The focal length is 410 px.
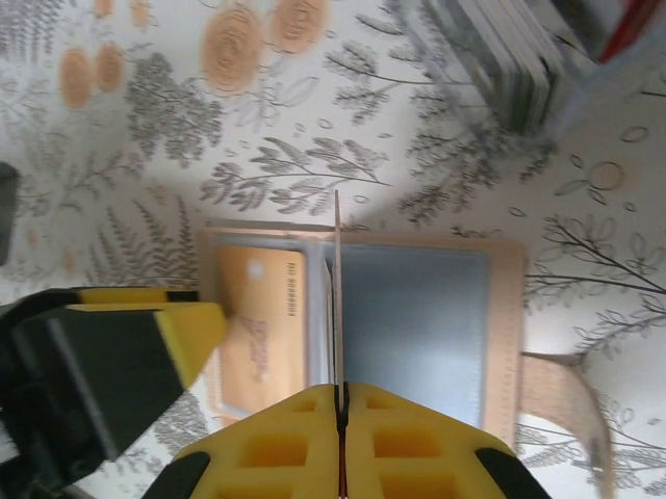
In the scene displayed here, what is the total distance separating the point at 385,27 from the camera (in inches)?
6.20

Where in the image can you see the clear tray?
(500, 53)

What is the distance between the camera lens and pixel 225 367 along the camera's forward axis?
22.2cm

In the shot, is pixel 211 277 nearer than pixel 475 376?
No

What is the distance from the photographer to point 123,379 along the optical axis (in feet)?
0.501

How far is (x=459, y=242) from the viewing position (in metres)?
0.152

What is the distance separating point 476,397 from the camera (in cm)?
15.3

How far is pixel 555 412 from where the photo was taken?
14.1cm

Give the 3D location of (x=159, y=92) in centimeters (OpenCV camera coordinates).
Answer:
(-10.1, -9.0, 23.1)

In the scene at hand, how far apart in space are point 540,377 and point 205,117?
19.6cm

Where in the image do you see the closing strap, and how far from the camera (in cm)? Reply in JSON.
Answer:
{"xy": [567, 399], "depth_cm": 13.9}

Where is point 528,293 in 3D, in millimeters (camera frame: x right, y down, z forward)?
(67, 16, 142)

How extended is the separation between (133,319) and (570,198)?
0.531 feet

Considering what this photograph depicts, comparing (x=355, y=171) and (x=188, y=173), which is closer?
(x=355, y=171)

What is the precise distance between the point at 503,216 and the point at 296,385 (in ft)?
0.386

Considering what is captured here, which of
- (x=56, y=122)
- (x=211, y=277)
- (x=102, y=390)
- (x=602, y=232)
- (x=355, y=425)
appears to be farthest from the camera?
(x=56, y=122)

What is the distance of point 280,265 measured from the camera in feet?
0.634

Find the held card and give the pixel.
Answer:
(338, 270)

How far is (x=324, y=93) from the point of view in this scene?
175 millimetres

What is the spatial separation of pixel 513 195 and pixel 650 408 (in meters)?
0.079
